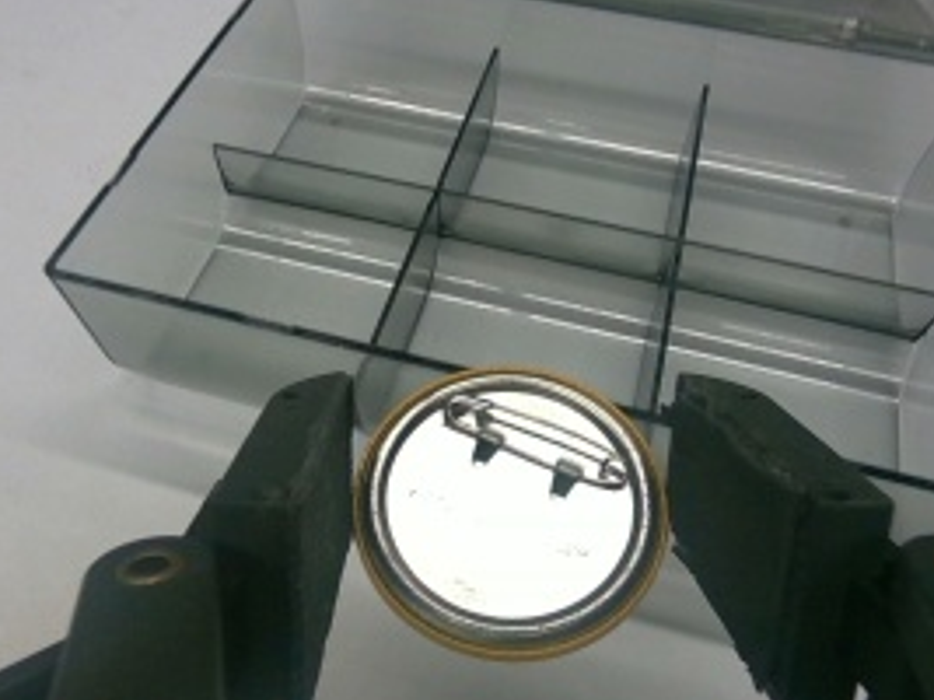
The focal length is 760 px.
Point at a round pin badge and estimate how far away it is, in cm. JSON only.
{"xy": [508, 495], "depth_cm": 9.2}
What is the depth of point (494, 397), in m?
0.10
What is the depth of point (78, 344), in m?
0.19
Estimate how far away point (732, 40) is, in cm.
19.4
